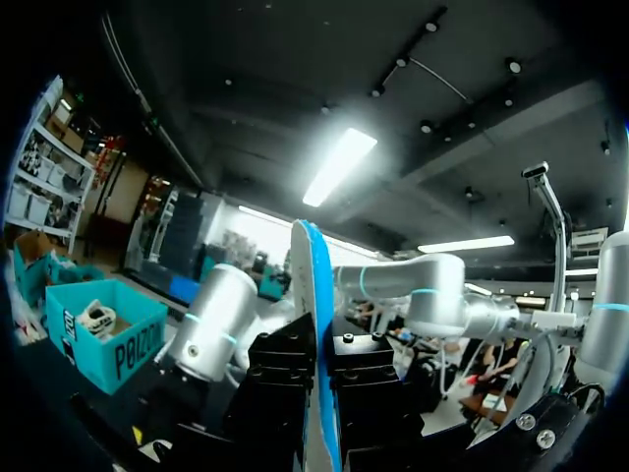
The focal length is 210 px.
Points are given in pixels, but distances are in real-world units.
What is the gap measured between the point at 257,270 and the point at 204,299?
3695 millimetres

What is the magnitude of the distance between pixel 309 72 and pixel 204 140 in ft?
8.341

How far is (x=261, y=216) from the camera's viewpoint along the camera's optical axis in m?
4.344

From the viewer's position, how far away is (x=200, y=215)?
1931 mm

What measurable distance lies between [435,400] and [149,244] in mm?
4889

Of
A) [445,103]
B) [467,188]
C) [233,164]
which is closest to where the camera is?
[445,103]

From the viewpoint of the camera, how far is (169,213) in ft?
10.763

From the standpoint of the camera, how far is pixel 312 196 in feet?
9.703

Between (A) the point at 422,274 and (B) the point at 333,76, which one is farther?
(B) the point at 333,76

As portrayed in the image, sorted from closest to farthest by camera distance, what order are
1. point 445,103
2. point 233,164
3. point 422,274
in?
point 422,274
point 445,103
point 233,164

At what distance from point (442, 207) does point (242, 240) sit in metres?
3.818

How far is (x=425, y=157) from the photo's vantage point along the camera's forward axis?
194.5 centimetres

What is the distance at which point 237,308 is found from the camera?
0.308m

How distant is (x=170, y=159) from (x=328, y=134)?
11.268 ft

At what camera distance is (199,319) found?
25.9 cm

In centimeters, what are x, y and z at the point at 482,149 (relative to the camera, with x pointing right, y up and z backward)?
(142.8, 80.8, -128.8)

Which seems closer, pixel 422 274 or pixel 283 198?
pixel 422 274

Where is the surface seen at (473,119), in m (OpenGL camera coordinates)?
(1.332, 1.063, -1.205)

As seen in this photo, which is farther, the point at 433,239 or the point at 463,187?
the point at 433,239

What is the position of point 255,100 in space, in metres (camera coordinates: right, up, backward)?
(-0.796, 1.714, -2.022)

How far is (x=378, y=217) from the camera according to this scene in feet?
13.033

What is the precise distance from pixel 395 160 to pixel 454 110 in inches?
42.82

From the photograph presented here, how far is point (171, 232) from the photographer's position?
5.955ft
